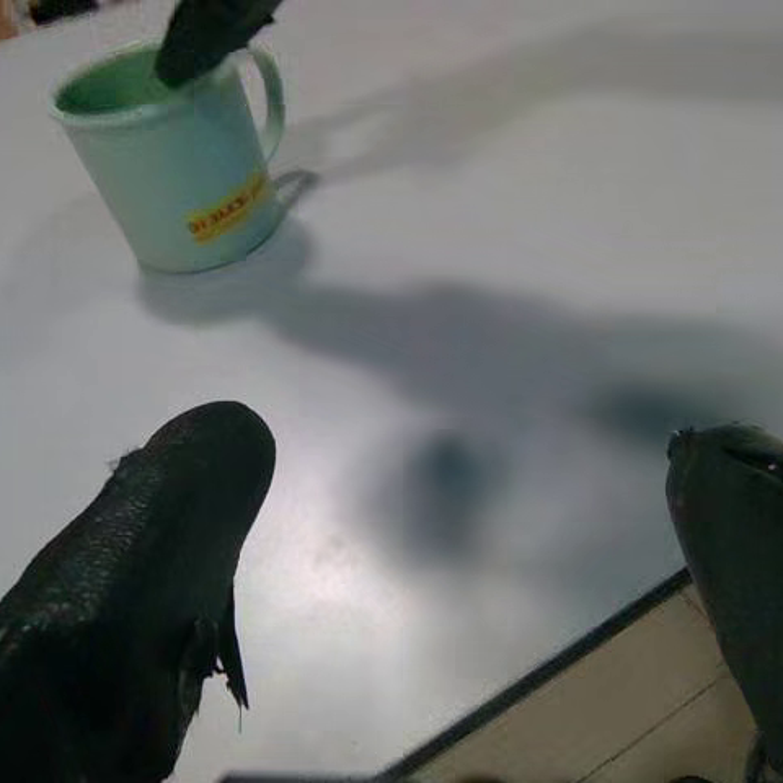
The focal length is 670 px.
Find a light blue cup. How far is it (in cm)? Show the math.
Position in the image: (176, 159)
Opposite edges: (80, 158), (269, 158)
Size in pixels = 269 - 80 = 189 px
Real size ≈ 8.0 cm
Distance = focal length * real size / size in pixels = 670 * 8.0 / 189 = 28.4 cm
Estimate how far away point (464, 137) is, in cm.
34.0
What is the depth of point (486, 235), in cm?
28.9
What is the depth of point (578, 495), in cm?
20.2
